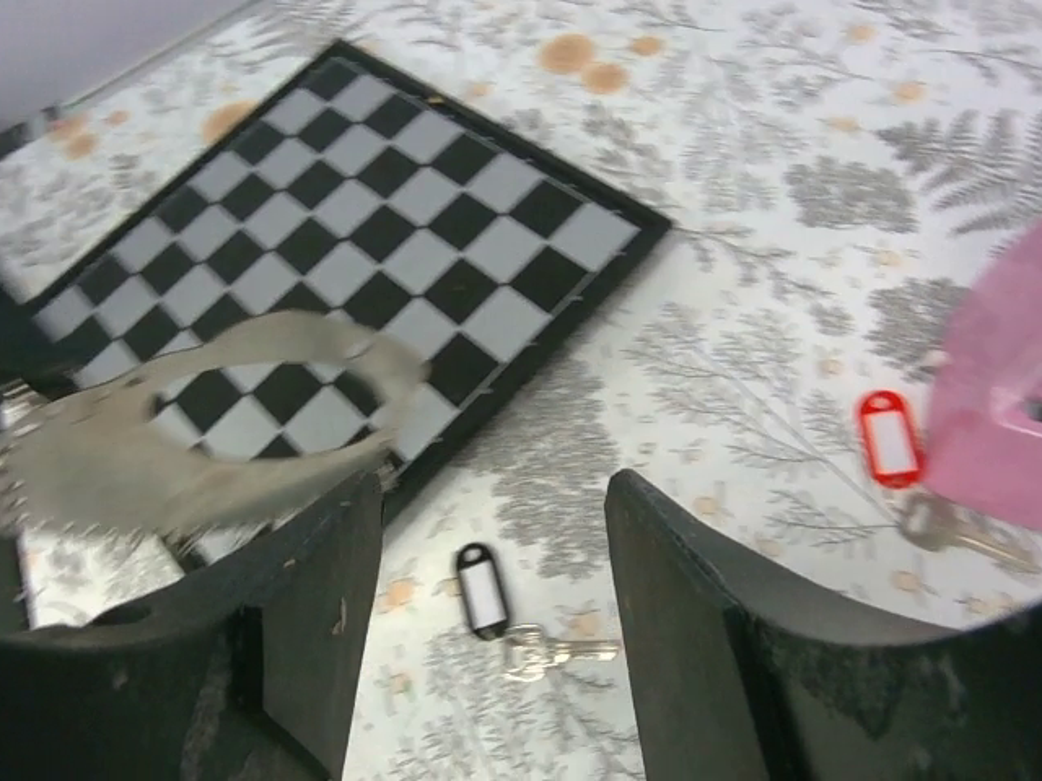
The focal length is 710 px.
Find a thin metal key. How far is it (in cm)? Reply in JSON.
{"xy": [534, 651], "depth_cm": 32.6}
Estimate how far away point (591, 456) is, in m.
0.36
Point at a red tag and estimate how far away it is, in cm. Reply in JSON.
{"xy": [894, 459], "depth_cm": 32.1}
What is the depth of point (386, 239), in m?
0.43
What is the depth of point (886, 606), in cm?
30.0
